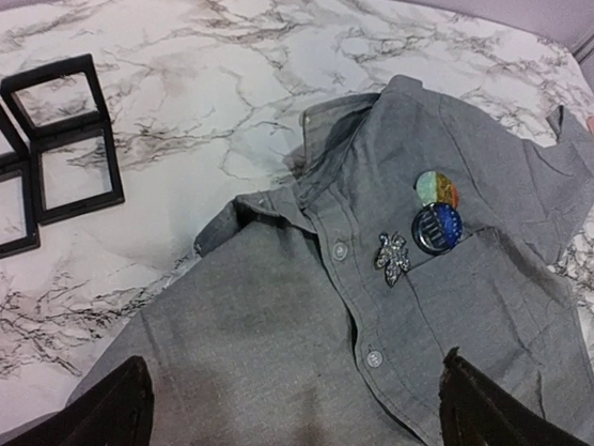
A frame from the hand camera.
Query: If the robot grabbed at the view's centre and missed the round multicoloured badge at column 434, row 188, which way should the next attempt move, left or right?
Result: Right.
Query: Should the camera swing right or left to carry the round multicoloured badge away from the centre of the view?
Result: Left.
